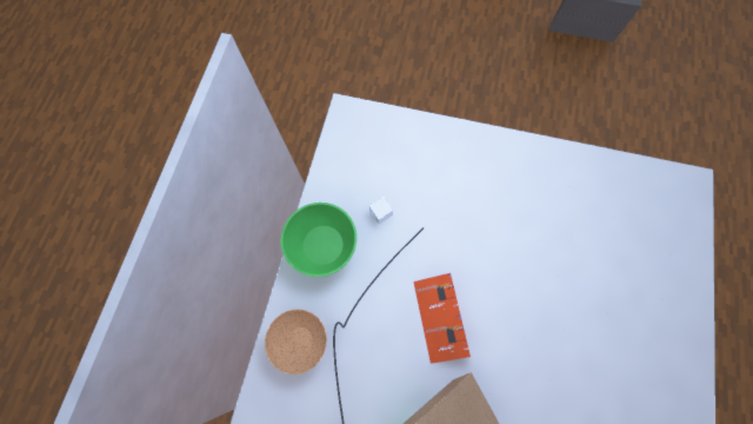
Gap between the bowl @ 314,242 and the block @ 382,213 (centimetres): 5 cm
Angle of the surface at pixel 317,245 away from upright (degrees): 90°
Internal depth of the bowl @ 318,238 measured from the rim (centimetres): 5 cm
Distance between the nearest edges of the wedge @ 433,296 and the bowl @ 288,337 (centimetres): 17 cm
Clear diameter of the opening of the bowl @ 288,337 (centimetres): 10 cm
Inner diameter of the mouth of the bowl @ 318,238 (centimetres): 13 cm
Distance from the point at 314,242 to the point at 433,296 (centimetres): 25 cm
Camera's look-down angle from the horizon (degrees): 72°
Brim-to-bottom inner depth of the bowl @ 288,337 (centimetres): 3 cm
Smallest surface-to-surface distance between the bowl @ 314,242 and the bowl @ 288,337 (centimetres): 6 cm
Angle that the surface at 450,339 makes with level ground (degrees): 22°
